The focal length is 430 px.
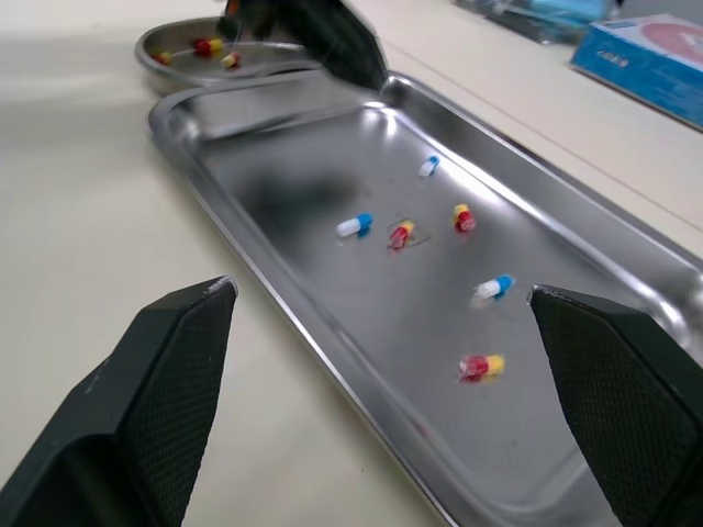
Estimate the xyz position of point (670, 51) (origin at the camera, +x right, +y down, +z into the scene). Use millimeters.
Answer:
(331, -223, 430)

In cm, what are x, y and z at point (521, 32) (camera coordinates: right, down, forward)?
(23.0, -31.4, 56.0)

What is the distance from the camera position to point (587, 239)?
25.7 centimetres

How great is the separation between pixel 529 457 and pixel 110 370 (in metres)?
0.15

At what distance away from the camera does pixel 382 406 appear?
0.14m

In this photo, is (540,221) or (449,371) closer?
(449,371)

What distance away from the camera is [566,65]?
0.51 metres

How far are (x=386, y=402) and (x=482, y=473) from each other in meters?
0.04

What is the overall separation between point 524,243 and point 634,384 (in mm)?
197

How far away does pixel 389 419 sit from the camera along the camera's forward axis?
13.9cm

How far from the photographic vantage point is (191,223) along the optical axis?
0.715ft

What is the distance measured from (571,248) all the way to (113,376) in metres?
0.26

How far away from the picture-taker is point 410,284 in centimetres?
21.2

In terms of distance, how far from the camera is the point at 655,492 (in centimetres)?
6.2

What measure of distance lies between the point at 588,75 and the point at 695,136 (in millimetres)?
139

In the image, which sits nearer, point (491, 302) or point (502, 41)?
point (491, 302)

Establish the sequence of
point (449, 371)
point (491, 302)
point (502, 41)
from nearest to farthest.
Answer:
point (449, 371) < point (491, 302) < point (502, 41)

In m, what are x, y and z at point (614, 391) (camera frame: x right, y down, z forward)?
(0.045, 0.021, 0.071)

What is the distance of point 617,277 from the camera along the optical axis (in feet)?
0.80

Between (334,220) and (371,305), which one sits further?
(334,220)

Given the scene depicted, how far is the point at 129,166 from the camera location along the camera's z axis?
0.24 metres

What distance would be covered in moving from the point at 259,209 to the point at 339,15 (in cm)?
12.6

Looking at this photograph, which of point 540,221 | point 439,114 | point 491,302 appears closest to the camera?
point 491,302
